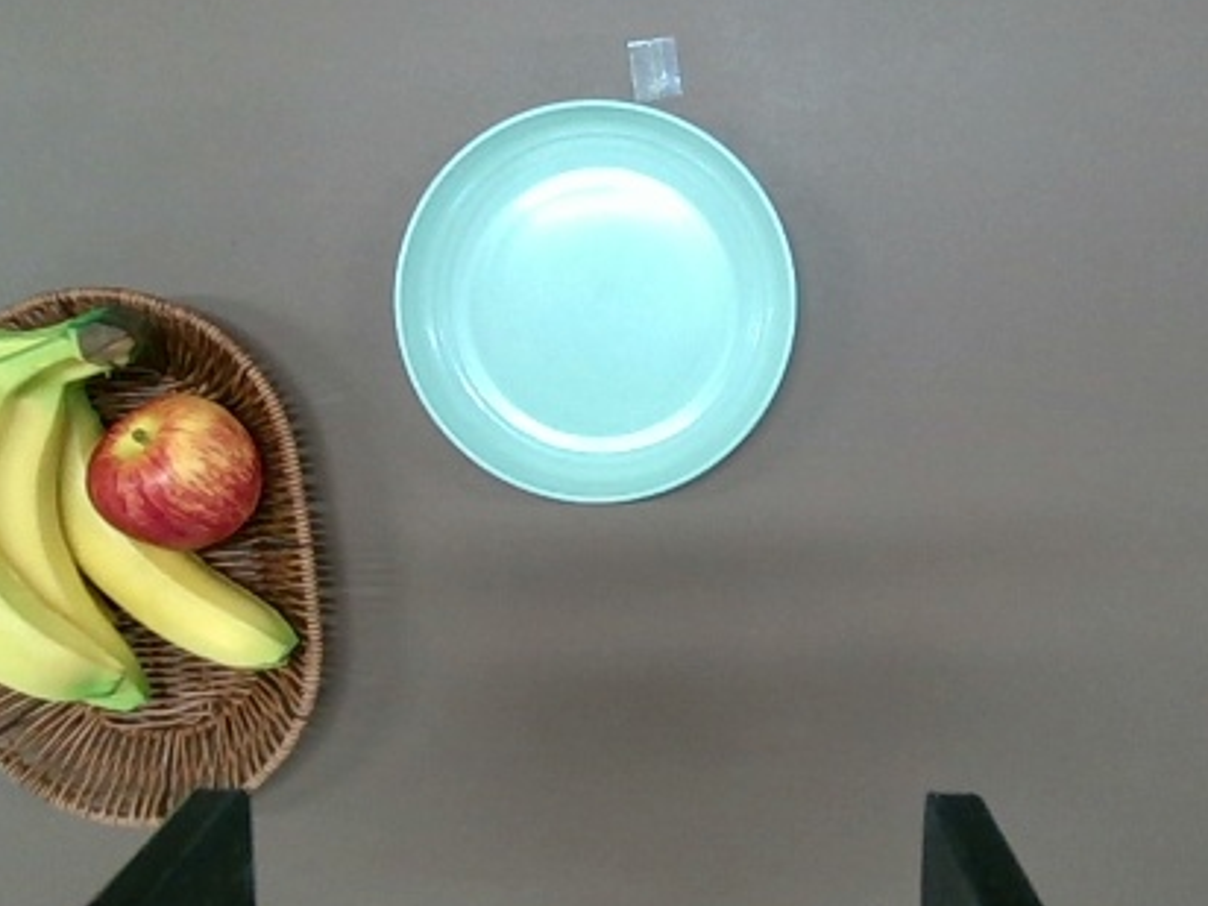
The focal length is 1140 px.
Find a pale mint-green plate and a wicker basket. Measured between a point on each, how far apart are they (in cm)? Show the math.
Pale mint-green plate: pixel (599, 280), depth ≈ 57.4 cm
Wicker basket: pixel (215, 725), depth ≈ 60.5 cm
Gap across the image ≈ 31.4 cm
Depth gap = 60.5 - 57.4 = 3.1 cm
Total distance = √(gap across the image² + depth gap²) = √(31.4² + 3.1²) = 31.6 cm
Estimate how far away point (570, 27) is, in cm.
56.8
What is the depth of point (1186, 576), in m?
0.58
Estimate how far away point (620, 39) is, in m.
0.57
